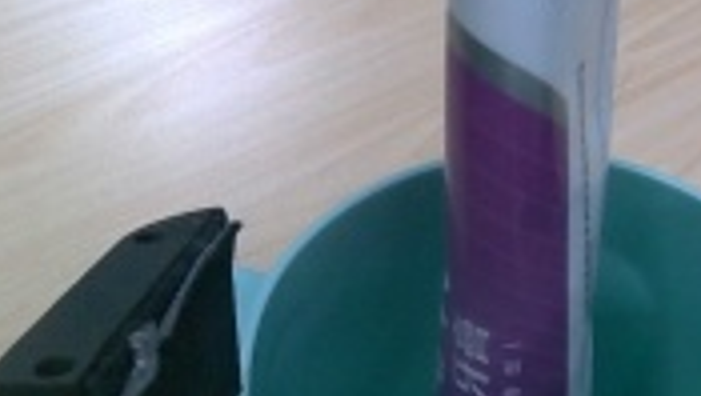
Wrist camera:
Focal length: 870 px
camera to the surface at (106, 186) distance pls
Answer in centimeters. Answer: I'd say 27.4cm.
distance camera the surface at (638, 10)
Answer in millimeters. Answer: About 336mm from the camera.
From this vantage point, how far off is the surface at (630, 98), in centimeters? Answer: Around 30.2cm.
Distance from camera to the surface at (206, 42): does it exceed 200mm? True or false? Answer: true
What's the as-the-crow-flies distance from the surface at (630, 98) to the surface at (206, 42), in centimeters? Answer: That's roughly 15.3cm.
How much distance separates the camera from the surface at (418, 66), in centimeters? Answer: Looks like 31.2cm.
